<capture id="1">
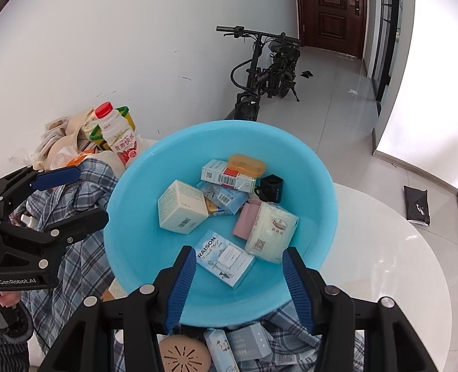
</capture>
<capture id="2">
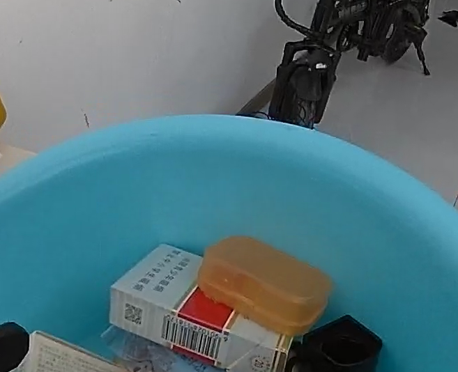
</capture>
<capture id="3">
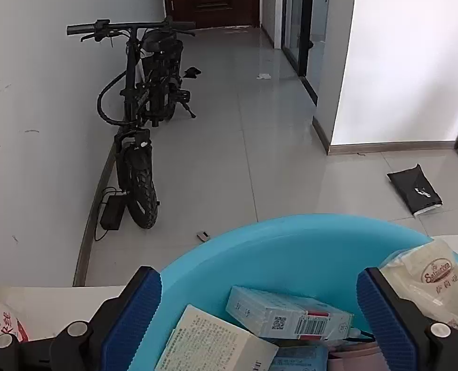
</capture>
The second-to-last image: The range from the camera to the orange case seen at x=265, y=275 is 186 mm.
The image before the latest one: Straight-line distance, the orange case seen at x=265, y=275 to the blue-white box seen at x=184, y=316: 40 mm.
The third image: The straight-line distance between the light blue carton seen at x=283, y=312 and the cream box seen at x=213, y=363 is 59 mm.
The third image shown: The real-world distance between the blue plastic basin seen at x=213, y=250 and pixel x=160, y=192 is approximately 1271 mm.
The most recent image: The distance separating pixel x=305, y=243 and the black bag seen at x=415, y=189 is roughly 1349 mm.
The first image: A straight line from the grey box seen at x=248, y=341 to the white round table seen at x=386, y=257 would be 265 mm long.
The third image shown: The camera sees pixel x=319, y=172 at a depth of 1451 mm.
